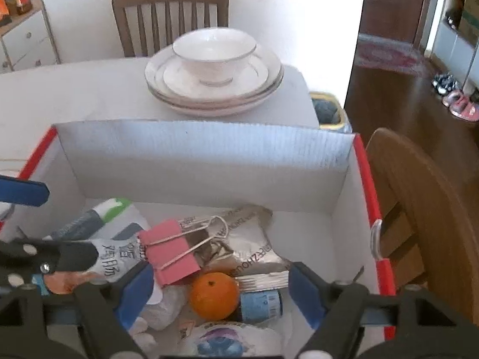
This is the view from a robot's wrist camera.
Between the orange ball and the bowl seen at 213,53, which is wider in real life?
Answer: The bowl.
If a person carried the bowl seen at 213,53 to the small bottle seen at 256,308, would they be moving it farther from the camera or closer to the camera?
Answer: Closer.
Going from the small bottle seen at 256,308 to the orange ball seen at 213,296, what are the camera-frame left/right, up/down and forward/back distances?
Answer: Left 32 millimetres, up 14 millimetres, back 14 millimetres.
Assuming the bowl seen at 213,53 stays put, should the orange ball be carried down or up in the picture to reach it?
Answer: Up.
